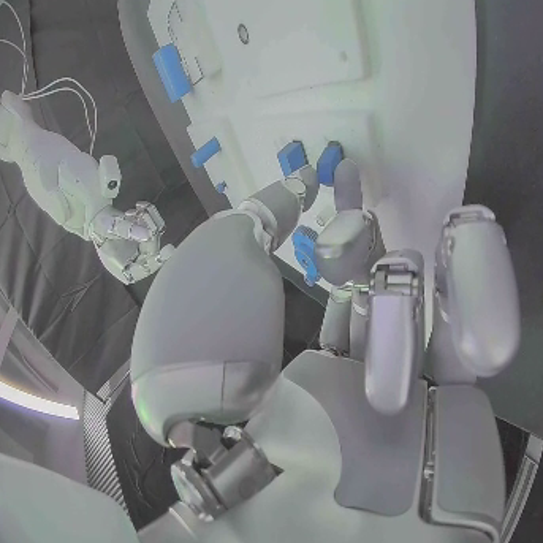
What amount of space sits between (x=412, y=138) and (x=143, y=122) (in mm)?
1168

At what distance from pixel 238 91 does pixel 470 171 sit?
19.1 cm

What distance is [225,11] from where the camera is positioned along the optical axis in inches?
4.48

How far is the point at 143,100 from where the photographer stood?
2.670ft

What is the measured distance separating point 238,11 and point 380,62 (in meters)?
0.107

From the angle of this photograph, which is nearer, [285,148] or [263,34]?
[263,34]

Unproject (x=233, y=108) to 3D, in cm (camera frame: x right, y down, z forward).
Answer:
(-4.4, -13.2, 19.6)

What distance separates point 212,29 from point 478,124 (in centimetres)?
20.9

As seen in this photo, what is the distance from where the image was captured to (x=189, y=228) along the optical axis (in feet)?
4.194

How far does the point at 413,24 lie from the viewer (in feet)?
0.159

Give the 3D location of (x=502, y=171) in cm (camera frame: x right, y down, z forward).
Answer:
(10.5, -3.3, 5.5)

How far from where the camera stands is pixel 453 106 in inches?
2.24

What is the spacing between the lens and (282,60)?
0.346 ft

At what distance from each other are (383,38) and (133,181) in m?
1.197

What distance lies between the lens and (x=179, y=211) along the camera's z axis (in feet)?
3.978

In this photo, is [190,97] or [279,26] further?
[190,97]

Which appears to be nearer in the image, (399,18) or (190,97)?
(399,18)

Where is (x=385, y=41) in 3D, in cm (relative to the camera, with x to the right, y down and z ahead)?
(4.7, -8.1, 6.2)

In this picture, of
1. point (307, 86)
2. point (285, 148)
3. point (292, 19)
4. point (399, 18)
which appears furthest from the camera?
point (285, 148)

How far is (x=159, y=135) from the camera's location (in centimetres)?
94.3

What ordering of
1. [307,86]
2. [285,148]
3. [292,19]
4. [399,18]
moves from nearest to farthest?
[399,18] → [292,19] → [307,86] → [285,148]

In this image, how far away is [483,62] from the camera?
37mm
